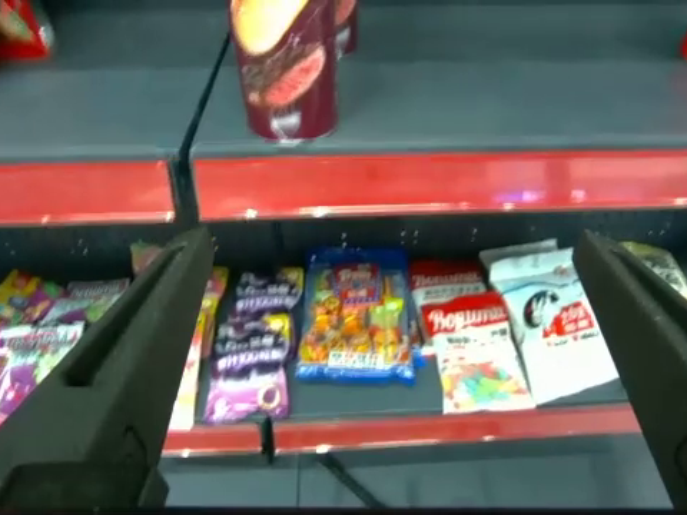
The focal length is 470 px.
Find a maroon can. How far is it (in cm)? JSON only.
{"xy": [284, 29], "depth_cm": 26.9}
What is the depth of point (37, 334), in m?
0.678
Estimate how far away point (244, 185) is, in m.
0.321
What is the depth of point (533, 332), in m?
0.674
